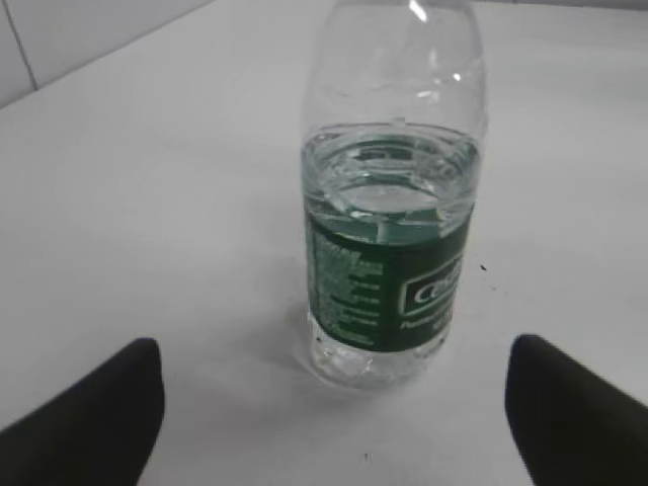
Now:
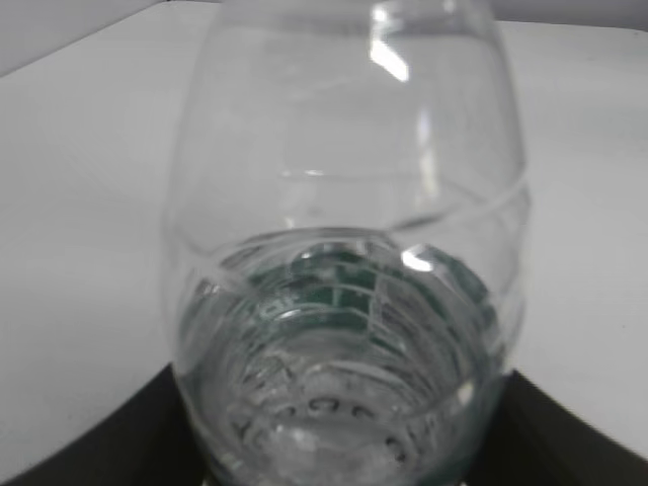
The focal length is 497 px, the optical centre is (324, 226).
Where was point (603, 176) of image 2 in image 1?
[610, 130]
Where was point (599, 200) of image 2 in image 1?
[603, 147]
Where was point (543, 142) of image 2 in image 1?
[562, 103]
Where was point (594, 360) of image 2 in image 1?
[575, 252]
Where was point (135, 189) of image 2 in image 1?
[228, 134]
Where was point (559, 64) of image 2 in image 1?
[589, 39]
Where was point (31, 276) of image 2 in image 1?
[162, 189]
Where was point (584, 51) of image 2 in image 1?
[614, 28]
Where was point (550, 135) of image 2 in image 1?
[570, 97]
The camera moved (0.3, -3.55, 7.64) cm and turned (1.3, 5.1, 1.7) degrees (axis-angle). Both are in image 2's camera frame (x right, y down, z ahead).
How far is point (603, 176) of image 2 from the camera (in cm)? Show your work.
Match in image 1: (610, 130)
Lens distortion: small
Without the rotation = (610, 130) rotated by (-1.3, -5.1, -1.7) degrees = (550, 138)
Disparity in x = 550 - 603 = -53 px
Pixels from centre = 550 - 324 = 226 px
Depth = (focal length × move right - pixels from centre × move ahead) / disparity = (497 × 0.3 - 226 × 7.64) / (-53) = (149.1 - 1726.64) / (-53) = -1577.54 / (-53) = 29.8 cm
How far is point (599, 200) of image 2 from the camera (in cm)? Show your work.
Match in image 1: (603, 147)
Lens distortion: small
Without the rotation = (603, 147) rotated by (-1.3, -5.1, -1.7) degrees = (544, 155)
Disparity in x = 544 - 599 = -55 px
Pixels from centre = 544 - 324 = 220 px
Depth = (focal length × move right - pixels from centre × move ahead) / disparity = (497 × 0.3 - 220 × 7.64) / (-55) = (149.1 - 1680.8) / (-55) = -1531.7 / (-55) = 27.8 cm
